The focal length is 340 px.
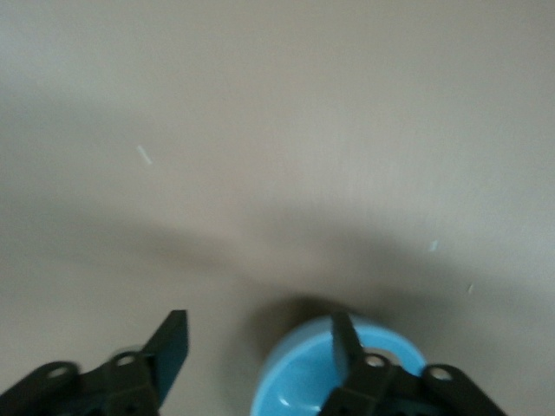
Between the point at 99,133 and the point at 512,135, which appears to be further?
the point at 512,135

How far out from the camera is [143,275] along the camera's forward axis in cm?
24.6

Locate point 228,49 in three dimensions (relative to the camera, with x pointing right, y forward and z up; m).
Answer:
(-0.035, 0.228, 0.111)

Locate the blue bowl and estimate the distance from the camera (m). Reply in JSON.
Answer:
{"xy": [303, 386], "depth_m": 0.245}

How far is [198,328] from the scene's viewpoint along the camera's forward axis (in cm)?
26.1

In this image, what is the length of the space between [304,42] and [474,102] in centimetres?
14.4

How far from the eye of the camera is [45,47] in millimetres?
210

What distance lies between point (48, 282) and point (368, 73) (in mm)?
275

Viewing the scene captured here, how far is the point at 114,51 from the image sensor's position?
0.217 meters

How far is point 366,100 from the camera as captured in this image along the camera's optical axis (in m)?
0.250

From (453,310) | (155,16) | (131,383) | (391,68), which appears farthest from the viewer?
(453,310)

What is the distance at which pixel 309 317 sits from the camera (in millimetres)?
274

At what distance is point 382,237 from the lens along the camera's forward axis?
272 millimetres

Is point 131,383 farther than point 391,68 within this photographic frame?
No

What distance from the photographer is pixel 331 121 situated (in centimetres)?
24.9

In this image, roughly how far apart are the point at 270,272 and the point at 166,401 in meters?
0.134

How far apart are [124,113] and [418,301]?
0.896 ft

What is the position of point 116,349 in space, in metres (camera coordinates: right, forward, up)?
(-0.124, 0.252, -0.104)
